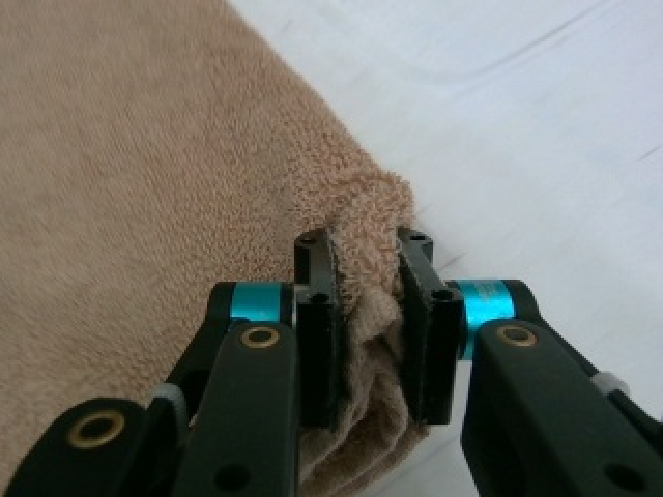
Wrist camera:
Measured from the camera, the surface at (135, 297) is 131 mm away.
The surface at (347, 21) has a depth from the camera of 194 mm.
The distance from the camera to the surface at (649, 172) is 142 mm.
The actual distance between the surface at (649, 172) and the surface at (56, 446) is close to 166 mm.
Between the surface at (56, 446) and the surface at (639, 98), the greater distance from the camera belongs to the surface at (639, 98).
